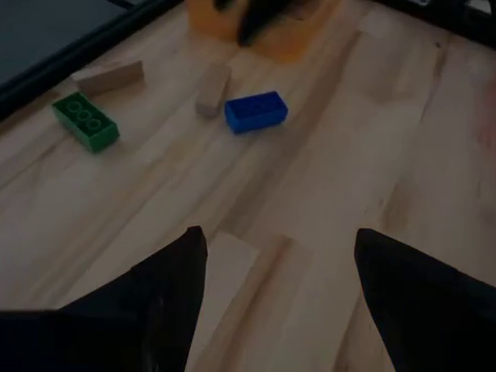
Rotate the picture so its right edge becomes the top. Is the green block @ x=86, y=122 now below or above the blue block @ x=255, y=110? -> below
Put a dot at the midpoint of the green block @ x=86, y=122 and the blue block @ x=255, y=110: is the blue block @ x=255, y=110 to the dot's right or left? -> right
